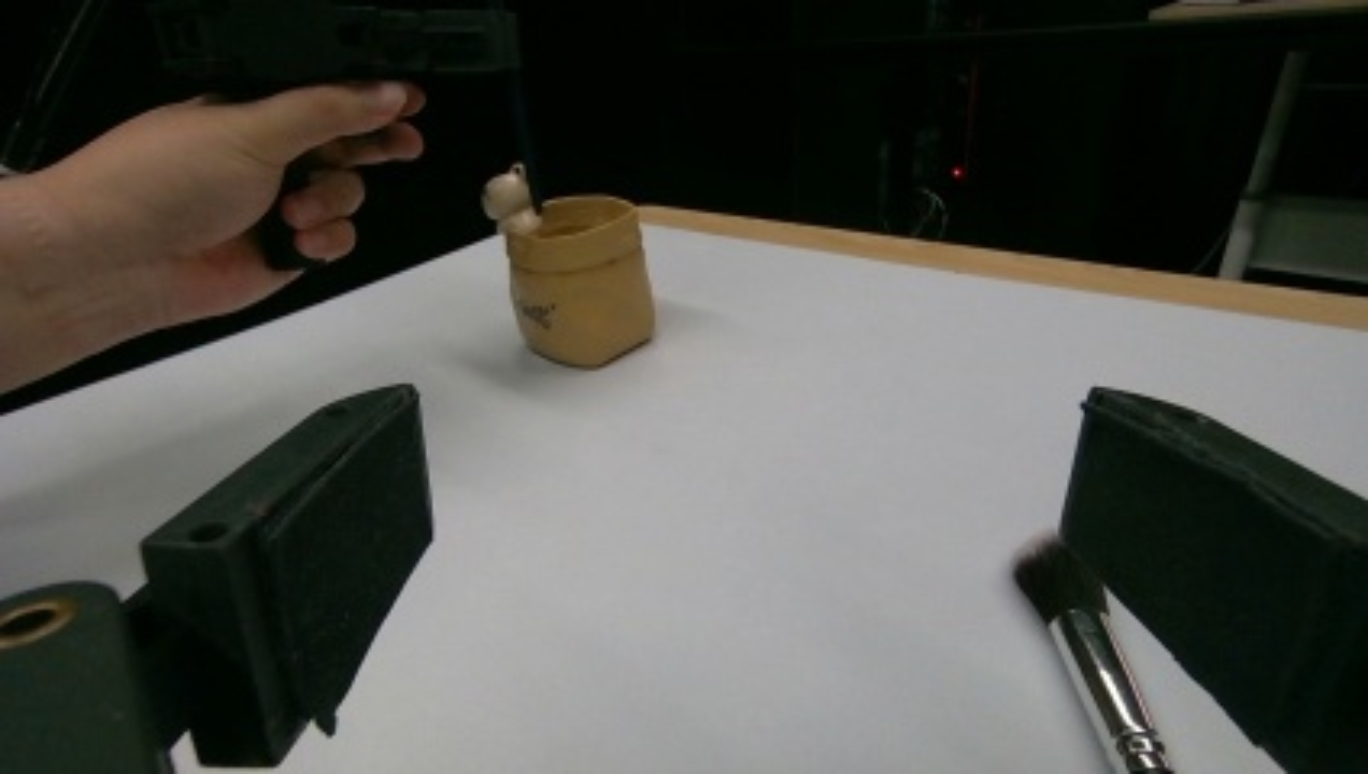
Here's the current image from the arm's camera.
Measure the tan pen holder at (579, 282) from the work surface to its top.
around 8 cm
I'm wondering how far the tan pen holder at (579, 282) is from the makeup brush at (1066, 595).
around 26 cm
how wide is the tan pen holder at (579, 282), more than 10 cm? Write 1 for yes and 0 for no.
0
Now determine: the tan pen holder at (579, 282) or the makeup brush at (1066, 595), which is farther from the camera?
the tan pen holder
